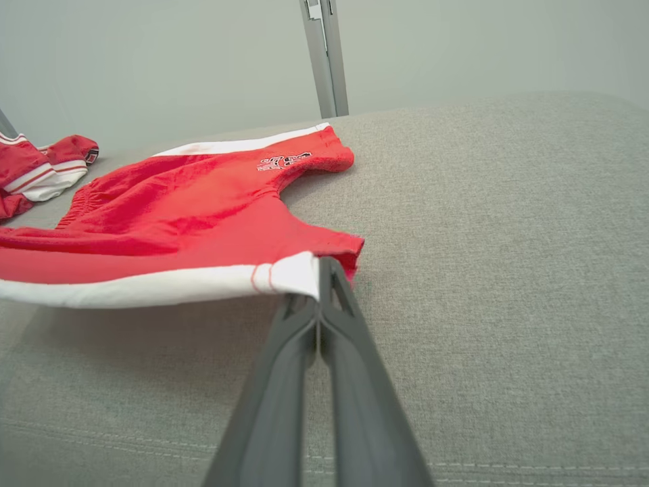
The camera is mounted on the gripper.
Prompt: Let me know the depth of the spot at (x=61, y=178). (in cm) Leave out the unit.
Response: 42

Prompt: Let me know the depth of the spot at (x=608, y=277). (in cm) Leave out the unit.
Response: 20

Prompt: Let me know the depth of the spot at (x=44, y=196). (in cm) Leave out the unit.
Response: 41

Prompt: Let me know the depth of the spot at (x=34, y=406). (in cm) Leave out the unit.
Response: 22

Prompt: Let me know the depth of the spot at (x=614, y=116). (in cm) Leave out the unit.
Response: 36

Prompt: Let me know the depth of the spot at (x=49, y=385). (in cm) Leave out the unit.
Response: 23

Prompt: Checking: how far is the spot at (x=608, y=277) from the spot at (x=49, y=385), in cm? Leave out the unit.
Response: 38

